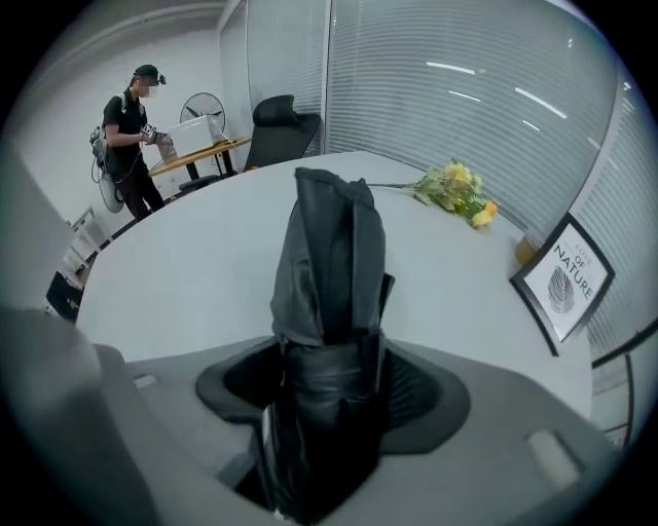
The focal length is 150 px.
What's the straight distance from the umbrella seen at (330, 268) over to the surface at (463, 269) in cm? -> 21.7
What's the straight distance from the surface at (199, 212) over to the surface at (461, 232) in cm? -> 50.9
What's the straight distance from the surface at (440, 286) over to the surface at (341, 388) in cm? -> 16.2
